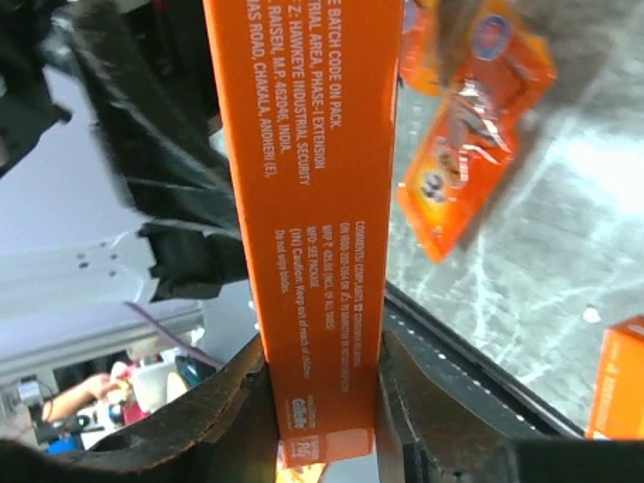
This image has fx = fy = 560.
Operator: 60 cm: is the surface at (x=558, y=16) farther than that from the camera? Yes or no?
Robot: no
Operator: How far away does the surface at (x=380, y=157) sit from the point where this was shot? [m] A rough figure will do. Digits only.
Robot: 0.09
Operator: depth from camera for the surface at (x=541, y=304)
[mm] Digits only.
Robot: 338
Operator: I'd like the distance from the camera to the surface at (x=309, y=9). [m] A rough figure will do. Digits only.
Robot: 0.08
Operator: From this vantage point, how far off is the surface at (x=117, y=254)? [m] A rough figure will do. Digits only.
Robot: 0.57
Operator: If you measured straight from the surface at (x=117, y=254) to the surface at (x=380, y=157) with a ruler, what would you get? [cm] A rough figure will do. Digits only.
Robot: 53
